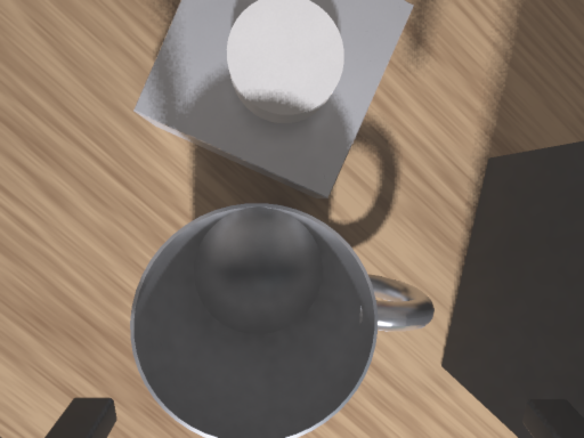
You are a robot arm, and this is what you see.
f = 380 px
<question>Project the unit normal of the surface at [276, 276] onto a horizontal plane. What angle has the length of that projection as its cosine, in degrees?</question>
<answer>90</answer>
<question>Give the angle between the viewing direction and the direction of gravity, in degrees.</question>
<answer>6</answer>
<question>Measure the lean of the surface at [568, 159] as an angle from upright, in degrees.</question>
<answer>0</answer>
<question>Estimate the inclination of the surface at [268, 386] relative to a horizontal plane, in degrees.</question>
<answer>89</answer>
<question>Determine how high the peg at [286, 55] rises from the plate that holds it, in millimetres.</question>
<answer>17</answer>
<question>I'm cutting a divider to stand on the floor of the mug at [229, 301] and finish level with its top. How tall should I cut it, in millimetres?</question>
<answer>84</answer>
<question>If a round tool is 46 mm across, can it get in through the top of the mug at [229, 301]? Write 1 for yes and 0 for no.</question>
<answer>1</answer>
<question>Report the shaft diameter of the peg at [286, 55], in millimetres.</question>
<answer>45</answer>
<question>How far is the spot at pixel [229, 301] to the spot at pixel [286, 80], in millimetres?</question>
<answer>111</answer>
